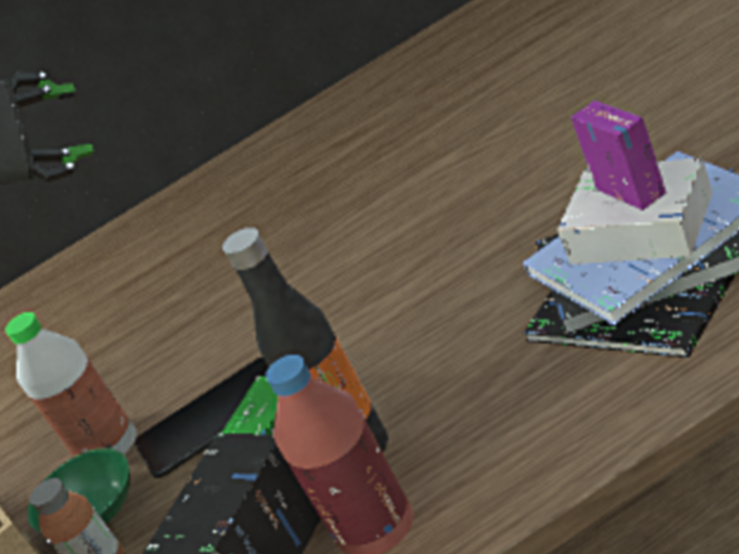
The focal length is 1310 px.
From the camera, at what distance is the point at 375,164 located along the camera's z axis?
151.0 centimetres

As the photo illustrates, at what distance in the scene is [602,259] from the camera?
3.700 ft

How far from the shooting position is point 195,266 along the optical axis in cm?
148.9

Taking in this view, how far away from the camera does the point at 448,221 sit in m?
1.355

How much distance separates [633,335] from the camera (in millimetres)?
1090

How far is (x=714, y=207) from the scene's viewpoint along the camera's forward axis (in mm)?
1132

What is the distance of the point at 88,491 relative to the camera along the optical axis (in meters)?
1.222

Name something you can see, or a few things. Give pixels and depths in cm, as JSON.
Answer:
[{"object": "box", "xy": [619, 155], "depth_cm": 107.5}]

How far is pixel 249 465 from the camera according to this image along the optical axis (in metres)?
1.017
